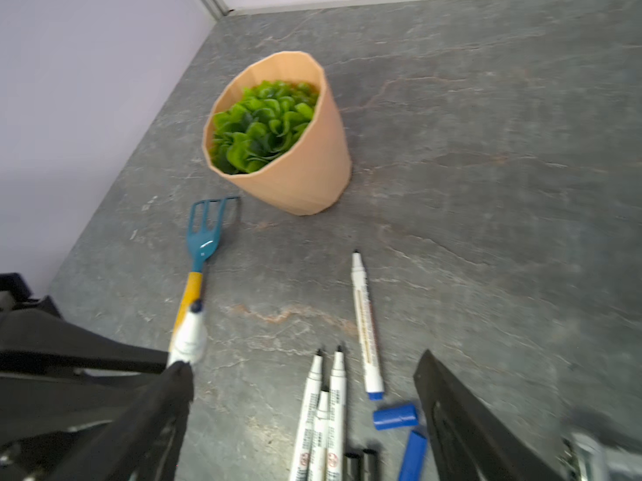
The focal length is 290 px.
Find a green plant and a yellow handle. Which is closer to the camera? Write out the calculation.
Green plant: at (290, 139), depth: about 26.1 cm
Yellow handle: at (192, 290), depth: about 37.2 cm
Compare the depths: 26.1 < 37.2
Closer: green plant
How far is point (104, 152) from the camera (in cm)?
60.8
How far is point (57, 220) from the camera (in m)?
0.580
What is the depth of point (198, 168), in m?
0.495
